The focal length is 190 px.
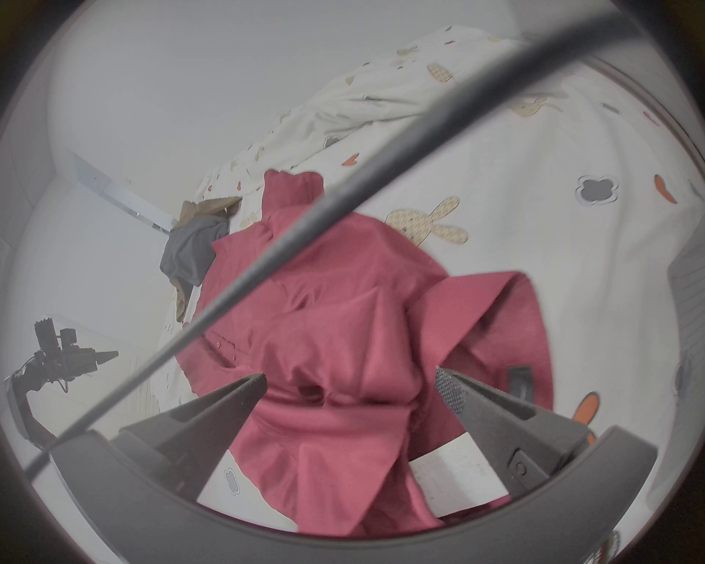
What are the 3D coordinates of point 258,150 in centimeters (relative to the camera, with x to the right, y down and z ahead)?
(-31.6, -44.5, 52.4)

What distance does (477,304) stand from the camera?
0.09 meters

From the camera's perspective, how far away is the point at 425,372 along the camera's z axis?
0.320ft

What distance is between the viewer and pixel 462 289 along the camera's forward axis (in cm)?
10.3

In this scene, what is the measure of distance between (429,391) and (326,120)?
497 millimetres

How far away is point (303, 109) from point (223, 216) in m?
0.46

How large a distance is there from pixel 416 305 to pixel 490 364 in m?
0.06

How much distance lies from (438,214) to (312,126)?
0.40 meters

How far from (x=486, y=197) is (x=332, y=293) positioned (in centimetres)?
16.5

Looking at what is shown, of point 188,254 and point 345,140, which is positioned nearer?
point 345,140

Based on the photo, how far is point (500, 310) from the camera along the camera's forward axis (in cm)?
8.9

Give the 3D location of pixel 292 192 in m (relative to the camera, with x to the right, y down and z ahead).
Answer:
(-0.069, -0.103, 0.203)

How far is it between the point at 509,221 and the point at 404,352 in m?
0.14

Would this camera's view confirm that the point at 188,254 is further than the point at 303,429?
Yes

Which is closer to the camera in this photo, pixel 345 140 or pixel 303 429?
pixel 303 429

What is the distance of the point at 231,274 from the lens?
1.149 ft

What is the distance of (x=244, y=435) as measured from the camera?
167 millimetres

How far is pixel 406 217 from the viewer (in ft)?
0.61

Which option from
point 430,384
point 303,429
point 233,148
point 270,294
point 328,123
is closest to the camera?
point 430,384

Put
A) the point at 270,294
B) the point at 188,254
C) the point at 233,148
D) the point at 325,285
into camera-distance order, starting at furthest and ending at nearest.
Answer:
the point at 233,148 → the point at 188,254 → the point at 270,294 → the point at 325,285

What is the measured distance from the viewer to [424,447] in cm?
9.5

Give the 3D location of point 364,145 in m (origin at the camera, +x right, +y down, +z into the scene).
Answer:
(0.022, -0.245, 0.296)

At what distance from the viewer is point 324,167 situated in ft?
1.12
